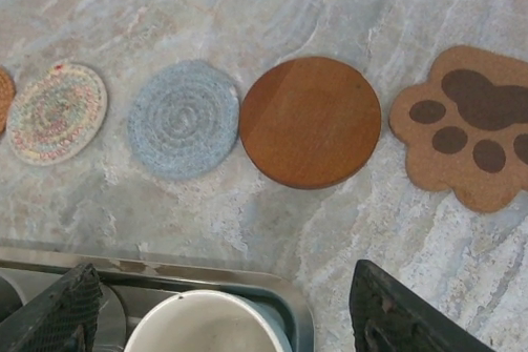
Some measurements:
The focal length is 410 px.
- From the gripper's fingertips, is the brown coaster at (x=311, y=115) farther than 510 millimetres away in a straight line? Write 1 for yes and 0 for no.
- 0
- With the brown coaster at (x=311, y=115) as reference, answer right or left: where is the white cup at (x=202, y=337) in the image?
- left
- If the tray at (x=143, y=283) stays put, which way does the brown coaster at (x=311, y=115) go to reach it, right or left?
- left
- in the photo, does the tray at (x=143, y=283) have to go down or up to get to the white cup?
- down
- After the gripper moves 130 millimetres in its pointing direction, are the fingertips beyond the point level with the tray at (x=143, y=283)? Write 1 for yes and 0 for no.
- 0
